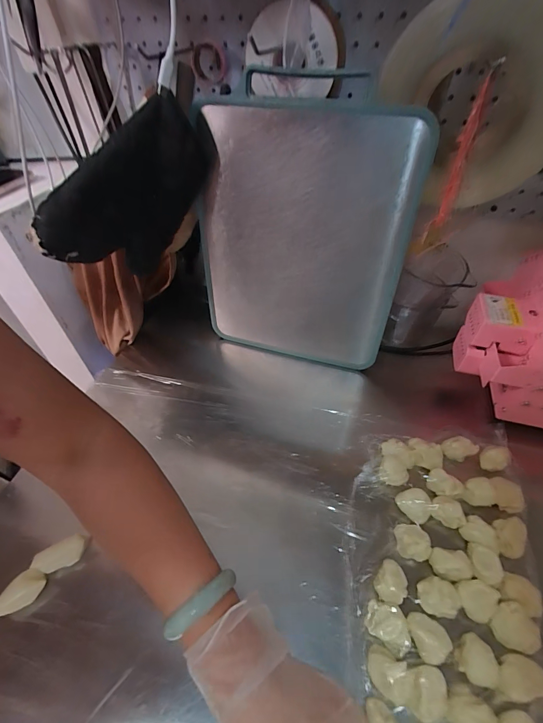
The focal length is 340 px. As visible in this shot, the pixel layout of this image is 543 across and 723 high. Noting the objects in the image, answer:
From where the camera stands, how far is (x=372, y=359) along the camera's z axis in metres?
0.551

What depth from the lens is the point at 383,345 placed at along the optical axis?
0.602 m

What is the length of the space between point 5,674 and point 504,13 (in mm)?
741

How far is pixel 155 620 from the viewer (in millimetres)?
347

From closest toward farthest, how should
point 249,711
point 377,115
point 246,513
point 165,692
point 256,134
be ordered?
point 249,711 → point 165,692 → point 377,115 → point 256,134 → point 246,513

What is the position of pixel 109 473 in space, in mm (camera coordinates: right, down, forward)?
(-129, 89, 272)

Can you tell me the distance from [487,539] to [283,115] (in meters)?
0.521

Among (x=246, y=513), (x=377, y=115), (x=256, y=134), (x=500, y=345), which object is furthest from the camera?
(x=246, y=513)

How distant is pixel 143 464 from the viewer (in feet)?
0.969

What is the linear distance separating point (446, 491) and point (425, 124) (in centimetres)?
41.2

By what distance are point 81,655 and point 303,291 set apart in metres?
0.485

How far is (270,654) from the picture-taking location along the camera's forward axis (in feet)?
0.815

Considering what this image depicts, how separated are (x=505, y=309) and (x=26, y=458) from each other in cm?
53.8

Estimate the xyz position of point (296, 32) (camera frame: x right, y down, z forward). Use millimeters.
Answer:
(26, -344, 358)

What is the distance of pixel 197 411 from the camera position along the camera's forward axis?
1.735ft

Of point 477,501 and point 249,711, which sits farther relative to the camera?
point 477,501

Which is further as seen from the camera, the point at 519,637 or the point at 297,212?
the point at 297,212

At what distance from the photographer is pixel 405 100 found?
348mm

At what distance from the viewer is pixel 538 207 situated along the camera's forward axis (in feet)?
1.573

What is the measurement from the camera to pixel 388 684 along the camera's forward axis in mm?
294

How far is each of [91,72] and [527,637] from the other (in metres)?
0.822

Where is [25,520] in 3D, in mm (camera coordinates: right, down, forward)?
(-394, 254, 547)

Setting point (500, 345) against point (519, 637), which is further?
point (500, 345)
